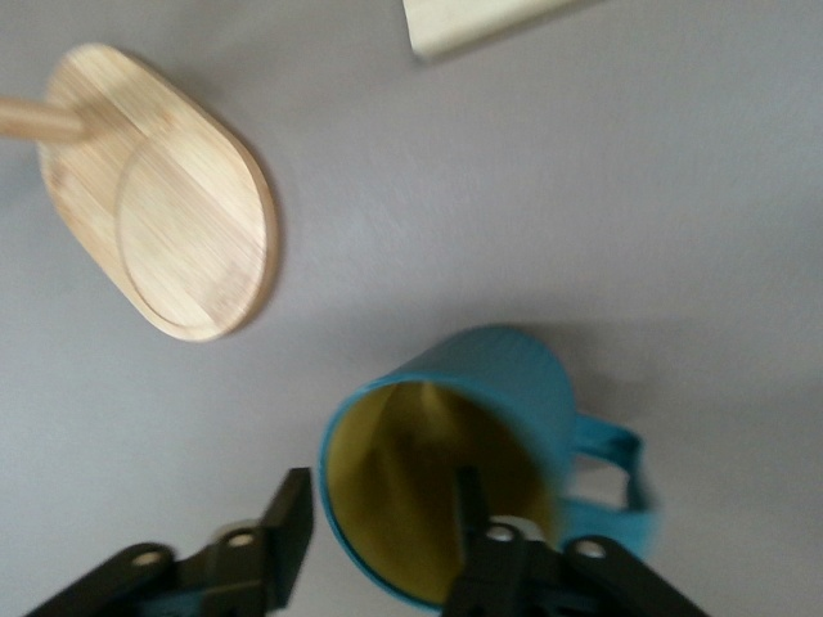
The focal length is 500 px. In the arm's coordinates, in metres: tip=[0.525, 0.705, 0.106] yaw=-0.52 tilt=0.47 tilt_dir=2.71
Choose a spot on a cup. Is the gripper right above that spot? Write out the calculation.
Cup: at (425, 427)
Going straight down, the gripper lands at: (471, 408)
Gap right in the image ≈ -0.019 m
Gap up in the image ≈ -0.009 m
Image right, in the arm's axes = (cos(yaw), sin(yaw)) = (cos(-0.52), sin(-0.52)) = (0.868, -0.497)
Image up, in the arm's axes = (-sin(yaw), cos(yaw)) = (0.497, 0.868)
Move = gap right * image right + gap up * image up = -0.019 * (0.868, -0.497) + (-0.009) * (0.497, 0.868) = (-0.021, 0.002) m
Goal = tip + move = (0.525, 0.705) + (-0.021, 0.002) = (0.504, 0.707) m
Distance to move = sqrt((-0.021)^2 + 0.002^2) = 0.021 m
Lined up (within 0.02 m)? 0.021 >= 0.02, so no
